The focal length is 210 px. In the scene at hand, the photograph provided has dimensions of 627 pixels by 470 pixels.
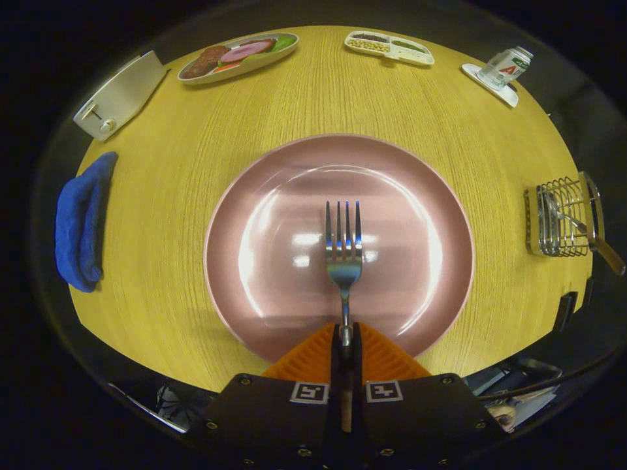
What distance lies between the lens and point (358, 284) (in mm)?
156

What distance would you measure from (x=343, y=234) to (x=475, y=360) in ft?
0.707

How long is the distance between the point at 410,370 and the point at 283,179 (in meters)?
0.167

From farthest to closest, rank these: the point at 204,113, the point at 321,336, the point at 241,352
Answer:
the point at 204,113
the point at 241,352
the point at 321,336

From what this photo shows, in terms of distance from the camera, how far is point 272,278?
0.512ft

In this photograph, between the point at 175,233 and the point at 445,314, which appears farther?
the point at 175,233

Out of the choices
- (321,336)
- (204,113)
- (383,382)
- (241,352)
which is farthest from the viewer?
(204,113)

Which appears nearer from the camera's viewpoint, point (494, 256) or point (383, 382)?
point (383, 382)

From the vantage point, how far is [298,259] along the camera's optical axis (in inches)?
6.21

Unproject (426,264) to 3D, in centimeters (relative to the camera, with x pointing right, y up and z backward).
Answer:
(9.1, -2.8, -15.6)

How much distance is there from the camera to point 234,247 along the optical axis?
0.157 meters

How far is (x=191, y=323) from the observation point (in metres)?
0.159

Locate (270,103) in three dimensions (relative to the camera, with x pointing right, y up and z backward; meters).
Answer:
(-0.055, 0.165, -0.190)

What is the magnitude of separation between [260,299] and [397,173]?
0.523ft

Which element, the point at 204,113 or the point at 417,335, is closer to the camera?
the point at 417,335

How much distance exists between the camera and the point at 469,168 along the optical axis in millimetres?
176

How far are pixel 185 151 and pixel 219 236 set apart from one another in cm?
13.1

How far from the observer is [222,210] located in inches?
5.78

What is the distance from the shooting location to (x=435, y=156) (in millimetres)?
178

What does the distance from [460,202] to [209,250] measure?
0.225 meters

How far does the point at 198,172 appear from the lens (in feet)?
0.590

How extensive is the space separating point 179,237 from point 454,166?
0.922 feet

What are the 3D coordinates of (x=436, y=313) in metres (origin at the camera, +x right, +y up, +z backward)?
(0.098, -0.073, -0.142)
